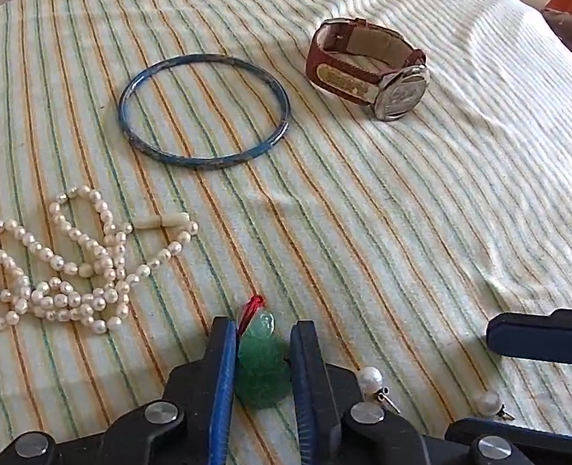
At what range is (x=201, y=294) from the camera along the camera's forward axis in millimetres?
124

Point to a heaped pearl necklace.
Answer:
[73,267]

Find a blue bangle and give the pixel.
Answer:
[206,111]

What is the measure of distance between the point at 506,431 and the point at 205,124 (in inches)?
5.86

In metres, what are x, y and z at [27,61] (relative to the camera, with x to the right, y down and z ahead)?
(-0.123, -0.082, 0.163)

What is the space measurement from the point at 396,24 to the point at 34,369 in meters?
0.261

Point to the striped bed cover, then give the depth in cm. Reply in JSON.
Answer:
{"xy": [462, 137], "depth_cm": 19.1}

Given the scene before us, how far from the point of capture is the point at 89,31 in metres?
0.180

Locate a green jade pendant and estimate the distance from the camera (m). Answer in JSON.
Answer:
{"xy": [264, 373], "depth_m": 0.114}

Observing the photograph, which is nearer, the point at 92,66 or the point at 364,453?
the point at 364,453

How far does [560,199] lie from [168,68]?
0.205 m

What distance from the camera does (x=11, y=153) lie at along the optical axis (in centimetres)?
13.6

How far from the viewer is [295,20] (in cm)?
21.4

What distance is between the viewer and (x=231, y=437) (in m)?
0.105

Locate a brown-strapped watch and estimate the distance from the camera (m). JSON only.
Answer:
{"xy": [370, 79], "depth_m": 0.170}

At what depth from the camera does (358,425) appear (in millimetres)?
76

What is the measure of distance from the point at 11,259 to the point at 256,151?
9.4cm

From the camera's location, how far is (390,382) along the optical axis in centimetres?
12.2

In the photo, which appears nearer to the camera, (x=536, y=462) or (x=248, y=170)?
(x=536, y=462)

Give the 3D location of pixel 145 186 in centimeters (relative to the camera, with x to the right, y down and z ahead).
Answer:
(-4.8, -1.6, 14.0)

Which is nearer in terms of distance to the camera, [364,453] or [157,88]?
[364,453]

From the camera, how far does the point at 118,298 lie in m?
0.116
